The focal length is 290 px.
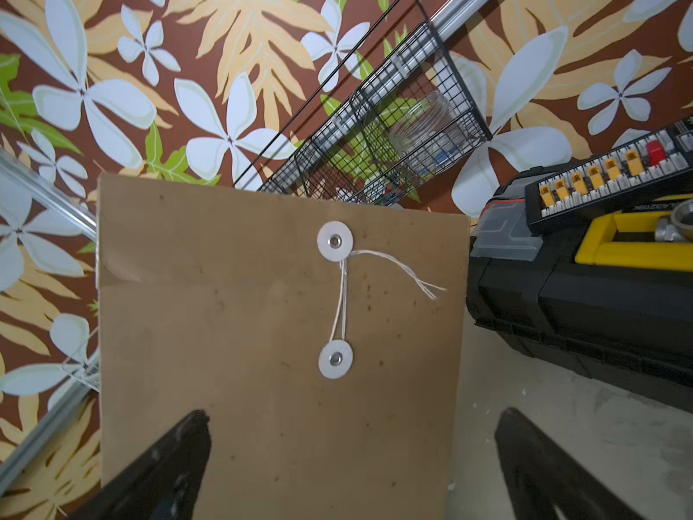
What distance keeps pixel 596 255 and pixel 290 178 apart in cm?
45.2

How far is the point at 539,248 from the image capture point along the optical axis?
11.96 inches

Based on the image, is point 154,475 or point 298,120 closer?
point 154,475

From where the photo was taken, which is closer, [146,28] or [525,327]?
[525,327]

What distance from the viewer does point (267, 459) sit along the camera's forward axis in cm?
17.0

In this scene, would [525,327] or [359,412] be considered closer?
[359,412]

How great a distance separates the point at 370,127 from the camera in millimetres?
486

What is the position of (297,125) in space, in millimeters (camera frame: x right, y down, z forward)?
(-85, -217, 506)

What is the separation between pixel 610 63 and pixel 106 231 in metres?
0.574

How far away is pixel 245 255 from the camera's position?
15.8 centimetres

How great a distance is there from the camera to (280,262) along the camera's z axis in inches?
6.45

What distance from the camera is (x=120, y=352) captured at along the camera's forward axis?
0.144 m

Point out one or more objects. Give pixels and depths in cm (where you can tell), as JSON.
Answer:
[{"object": "brown kraft-paper file bag", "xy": [278, 314], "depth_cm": 16.6}, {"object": "thin white string", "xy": [343, 306]}]

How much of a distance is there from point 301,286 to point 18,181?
2.957 feet

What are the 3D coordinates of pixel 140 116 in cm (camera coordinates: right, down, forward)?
(-38.2, -24.8, 54.6)

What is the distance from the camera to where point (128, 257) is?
142 mm

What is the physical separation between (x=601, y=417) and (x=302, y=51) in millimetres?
589

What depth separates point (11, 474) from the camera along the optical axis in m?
0.502
